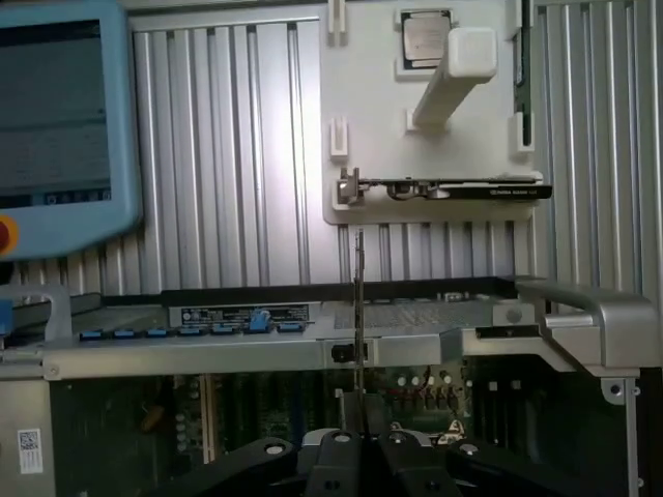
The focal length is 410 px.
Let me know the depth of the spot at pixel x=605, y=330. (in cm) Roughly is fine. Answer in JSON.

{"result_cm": 22}

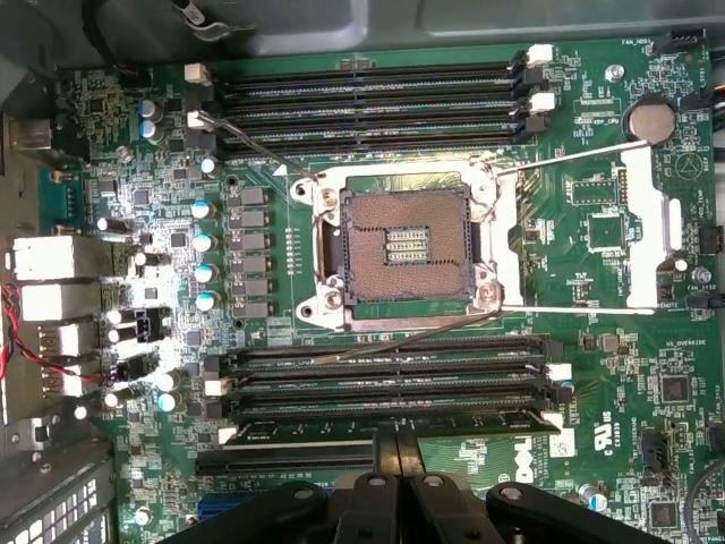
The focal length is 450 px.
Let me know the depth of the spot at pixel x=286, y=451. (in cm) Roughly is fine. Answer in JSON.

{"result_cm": 21}

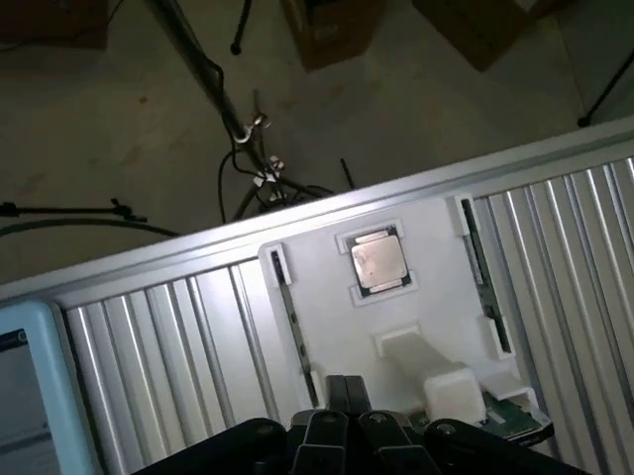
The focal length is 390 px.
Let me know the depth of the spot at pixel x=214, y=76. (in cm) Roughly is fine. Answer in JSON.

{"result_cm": 35}

